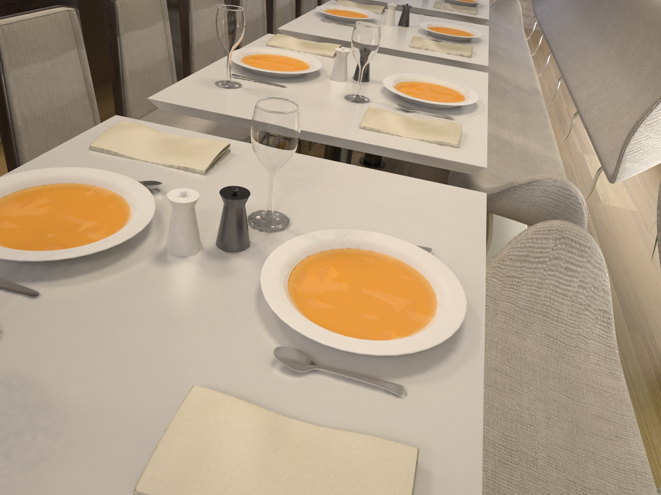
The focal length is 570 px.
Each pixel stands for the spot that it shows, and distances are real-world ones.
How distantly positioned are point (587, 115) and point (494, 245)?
2.21 ft

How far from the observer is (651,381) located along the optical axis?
1.96 meters

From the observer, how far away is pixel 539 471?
101 centimetres

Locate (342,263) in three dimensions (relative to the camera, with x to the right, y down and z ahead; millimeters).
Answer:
(20, 66, 954)

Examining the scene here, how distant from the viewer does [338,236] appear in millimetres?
1004

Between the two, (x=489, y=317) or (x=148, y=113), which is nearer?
(x=489, y=317)

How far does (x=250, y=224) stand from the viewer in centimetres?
106

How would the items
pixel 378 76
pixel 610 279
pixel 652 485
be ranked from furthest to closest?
pixel 610 279 > pixel 378 76 > pixel 652 485

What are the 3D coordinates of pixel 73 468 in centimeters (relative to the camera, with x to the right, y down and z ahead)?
(-27, 26, 60)

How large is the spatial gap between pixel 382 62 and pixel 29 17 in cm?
123

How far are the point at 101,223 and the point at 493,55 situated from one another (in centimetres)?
343

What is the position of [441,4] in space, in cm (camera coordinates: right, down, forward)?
(71, -140, 364)

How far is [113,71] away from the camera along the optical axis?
2.09m

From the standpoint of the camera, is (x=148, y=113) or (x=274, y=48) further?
(x=148, y=113)

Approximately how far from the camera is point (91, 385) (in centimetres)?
69

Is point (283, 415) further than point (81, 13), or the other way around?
point (81, 13)

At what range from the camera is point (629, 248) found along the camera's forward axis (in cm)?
277

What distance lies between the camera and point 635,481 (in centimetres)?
106

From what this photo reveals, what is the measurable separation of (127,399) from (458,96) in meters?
1.52

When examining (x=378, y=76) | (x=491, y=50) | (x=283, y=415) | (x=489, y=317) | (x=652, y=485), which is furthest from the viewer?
(x=491, y=50)

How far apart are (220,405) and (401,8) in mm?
3358

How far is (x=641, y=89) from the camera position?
2216 mm

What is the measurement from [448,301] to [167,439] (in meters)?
0.46
